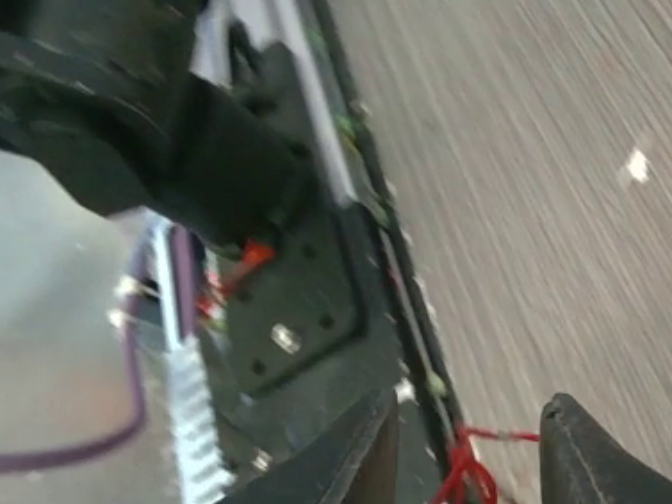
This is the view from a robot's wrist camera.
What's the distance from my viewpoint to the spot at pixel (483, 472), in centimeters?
It's about 26.7 centimeters away.
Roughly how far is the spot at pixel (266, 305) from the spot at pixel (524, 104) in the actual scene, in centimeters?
About 14.5 centimeters.
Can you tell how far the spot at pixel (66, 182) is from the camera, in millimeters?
322 millimeters, roughly.
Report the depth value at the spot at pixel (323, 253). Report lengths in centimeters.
Roughly 35.1 centimeters from the viewpoint.
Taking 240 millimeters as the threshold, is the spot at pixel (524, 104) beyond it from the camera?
Yes.
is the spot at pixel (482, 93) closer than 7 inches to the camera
No.
